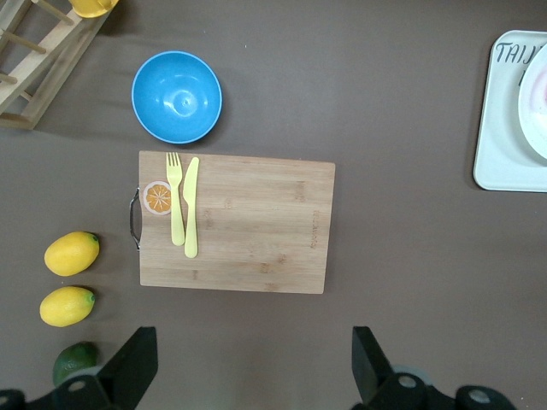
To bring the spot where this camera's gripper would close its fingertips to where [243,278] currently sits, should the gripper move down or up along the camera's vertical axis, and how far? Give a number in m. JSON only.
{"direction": "down", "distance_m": 0.063}

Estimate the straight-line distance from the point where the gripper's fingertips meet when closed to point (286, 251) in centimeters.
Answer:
42.2

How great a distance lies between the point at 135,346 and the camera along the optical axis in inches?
5.08

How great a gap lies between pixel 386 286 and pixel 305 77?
15.88 inches

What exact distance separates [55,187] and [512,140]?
80.1cm

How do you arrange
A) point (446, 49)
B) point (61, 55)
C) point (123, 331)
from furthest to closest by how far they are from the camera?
point (123, 331)
point (446, 49)
point (61, 55)

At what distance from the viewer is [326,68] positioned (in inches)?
21.66

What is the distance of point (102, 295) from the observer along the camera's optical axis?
0.599m

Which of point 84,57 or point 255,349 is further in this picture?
point 255,349

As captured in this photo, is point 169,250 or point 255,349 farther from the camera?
point 255,349

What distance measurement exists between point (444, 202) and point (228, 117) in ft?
1.350

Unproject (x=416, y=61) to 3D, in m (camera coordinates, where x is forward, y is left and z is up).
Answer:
(0.554, -0.237, 0.249)

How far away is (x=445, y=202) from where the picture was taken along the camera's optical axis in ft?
1.957

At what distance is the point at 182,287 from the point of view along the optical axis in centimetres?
59.1

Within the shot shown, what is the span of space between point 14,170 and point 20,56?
184 millimetres

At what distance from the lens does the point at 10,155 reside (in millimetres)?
552

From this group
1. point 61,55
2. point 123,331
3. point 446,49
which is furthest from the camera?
point 123,331

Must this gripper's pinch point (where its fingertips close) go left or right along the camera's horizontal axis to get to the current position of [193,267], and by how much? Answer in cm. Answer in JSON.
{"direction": "left", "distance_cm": 13.6}

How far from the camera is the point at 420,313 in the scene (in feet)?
2.066

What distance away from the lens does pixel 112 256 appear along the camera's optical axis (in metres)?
0.588

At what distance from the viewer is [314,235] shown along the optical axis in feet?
1.911

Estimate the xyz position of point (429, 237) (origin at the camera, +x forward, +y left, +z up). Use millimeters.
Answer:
(606, -281, -54)

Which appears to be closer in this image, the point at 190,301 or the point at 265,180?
the point at 265,180

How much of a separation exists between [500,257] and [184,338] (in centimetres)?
61.3

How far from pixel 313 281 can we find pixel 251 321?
14.0cm

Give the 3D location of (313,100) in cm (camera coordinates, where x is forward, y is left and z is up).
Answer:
(55.8, -6.2, 18.3)

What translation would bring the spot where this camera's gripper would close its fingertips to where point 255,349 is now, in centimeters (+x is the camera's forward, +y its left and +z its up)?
(46.4, 3.0, -20.6)
